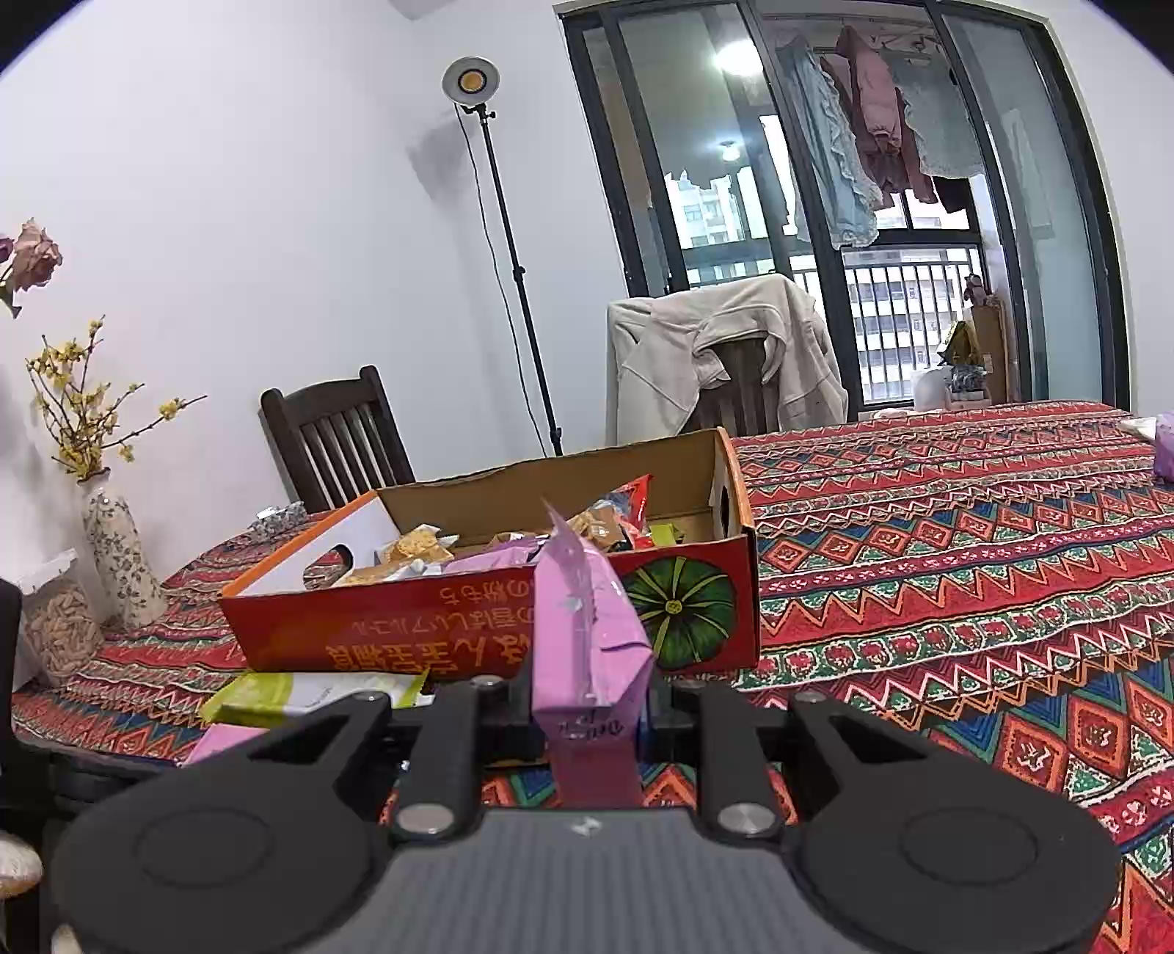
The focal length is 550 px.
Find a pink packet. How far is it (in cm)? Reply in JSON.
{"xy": [593, 654], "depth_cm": 9.9}
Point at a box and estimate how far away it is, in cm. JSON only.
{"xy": [454, 624], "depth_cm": 25.9}
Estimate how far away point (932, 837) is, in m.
0.045
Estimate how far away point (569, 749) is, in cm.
9.6
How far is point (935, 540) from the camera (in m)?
0.308
